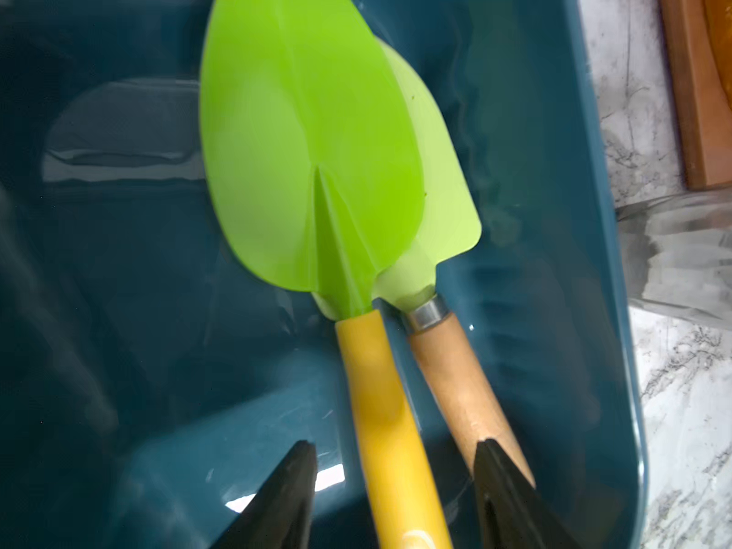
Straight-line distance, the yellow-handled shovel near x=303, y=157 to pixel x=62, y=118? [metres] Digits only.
0.061
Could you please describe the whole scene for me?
Two small garden trowels with green blades lie overlapping in a dark teal plastic bin, one with a yellow handle and the other with a wooden handle. Dark gripper fingers reach in from the bottom edge. To the right of the bin, a clear glass-like object and part of a brown wooden item rest on a white marbled surface.
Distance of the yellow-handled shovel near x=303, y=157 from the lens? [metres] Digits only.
0.094
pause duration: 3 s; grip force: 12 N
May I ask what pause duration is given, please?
3 s
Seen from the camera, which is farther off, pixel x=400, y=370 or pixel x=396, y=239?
pixel x=400, y=370
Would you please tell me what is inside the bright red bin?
The bin is dark teal; it holds two trowels.
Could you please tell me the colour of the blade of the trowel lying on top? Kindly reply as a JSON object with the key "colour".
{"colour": "green"}
